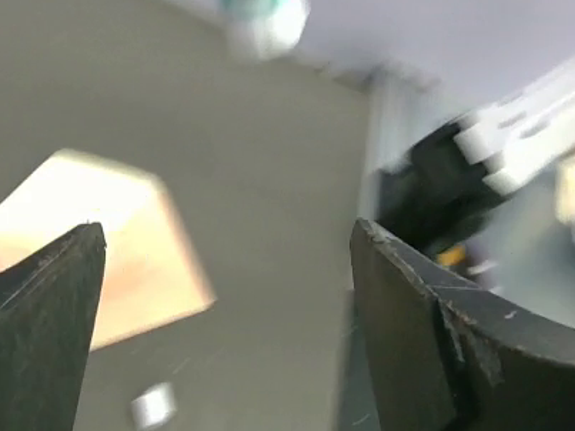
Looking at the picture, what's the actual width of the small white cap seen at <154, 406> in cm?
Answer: about 3.1 centimetres
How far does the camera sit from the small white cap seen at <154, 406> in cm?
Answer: about 41.2 centimetres
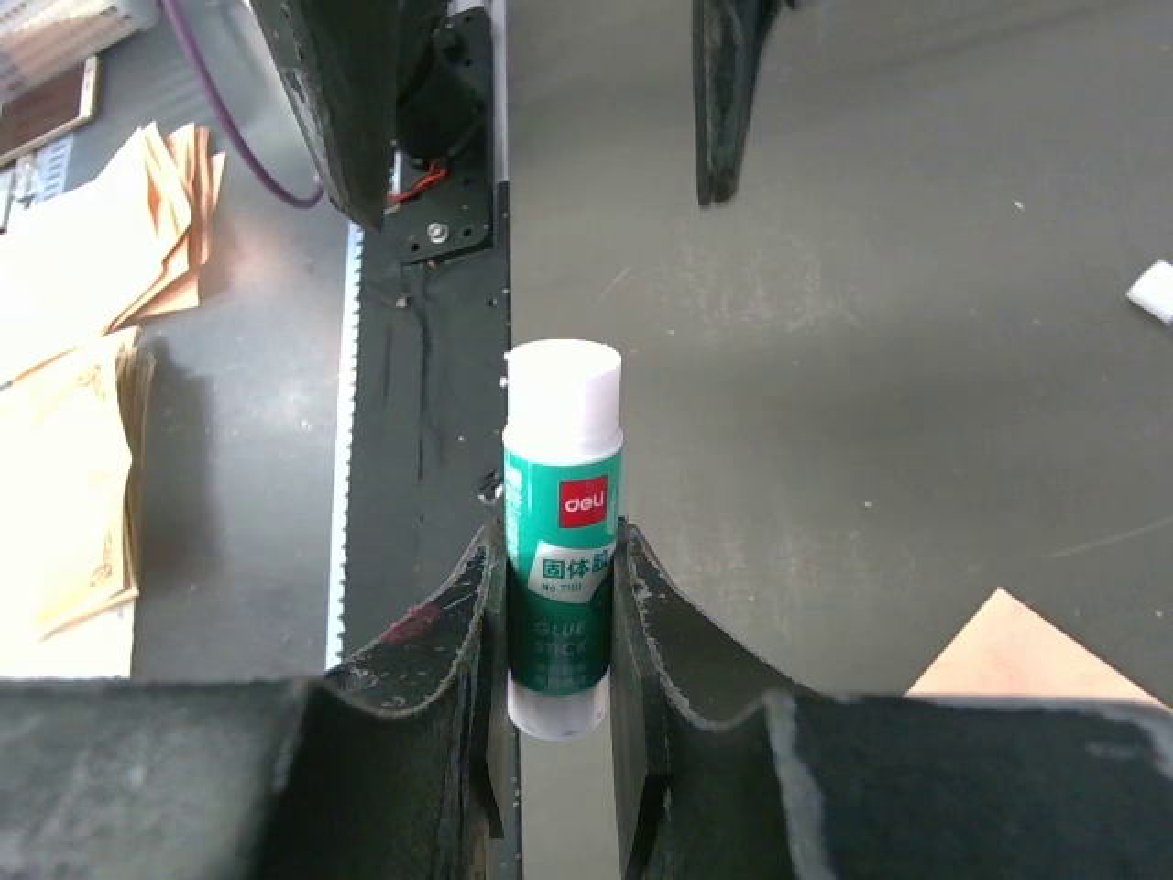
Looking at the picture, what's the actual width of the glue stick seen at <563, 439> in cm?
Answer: about 1.8 centimetres
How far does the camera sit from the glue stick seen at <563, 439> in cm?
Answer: about 10.8 centimetres
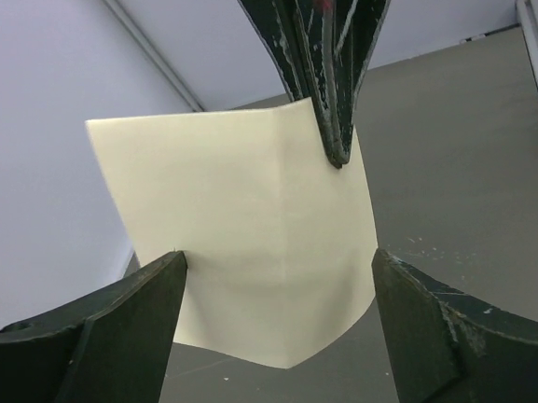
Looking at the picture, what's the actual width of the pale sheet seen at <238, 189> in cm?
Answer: about 11.0 centimetres
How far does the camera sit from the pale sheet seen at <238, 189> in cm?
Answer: about 12.7 centimetres
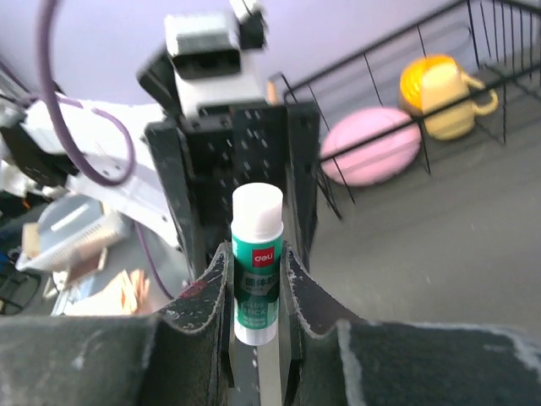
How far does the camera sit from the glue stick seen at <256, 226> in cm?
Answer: about 11.2 centimetres
